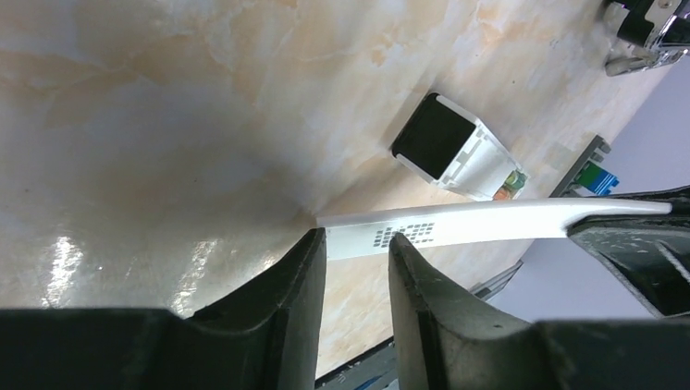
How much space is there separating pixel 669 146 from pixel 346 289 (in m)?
0.727

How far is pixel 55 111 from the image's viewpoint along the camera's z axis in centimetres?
7.0

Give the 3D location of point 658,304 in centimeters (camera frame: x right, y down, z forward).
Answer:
(15.3, 5.3, 19.0)

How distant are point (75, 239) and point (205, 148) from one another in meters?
0.034

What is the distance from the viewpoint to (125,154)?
8.3 centimetres

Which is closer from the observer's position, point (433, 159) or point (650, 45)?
point (433, 159)

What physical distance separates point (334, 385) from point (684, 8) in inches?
13.35

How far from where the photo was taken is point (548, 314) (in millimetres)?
792

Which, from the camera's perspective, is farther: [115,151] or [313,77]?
[313,77]

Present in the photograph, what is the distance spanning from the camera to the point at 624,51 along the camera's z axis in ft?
0.962

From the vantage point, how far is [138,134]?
0.270 ft

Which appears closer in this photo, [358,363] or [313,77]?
[313,77]

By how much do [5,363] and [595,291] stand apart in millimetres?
886

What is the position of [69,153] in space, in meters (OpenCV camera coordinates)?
(-0.052, -0.008, 0.076)

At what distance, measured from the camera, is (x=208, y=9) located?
0.076m

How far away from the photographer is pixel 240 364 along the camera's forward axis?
4.9 cm

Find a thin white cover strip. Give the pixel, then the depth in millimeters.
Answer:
(498, 220), 169 millimeters

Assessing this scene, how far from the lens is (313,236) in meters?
0.136
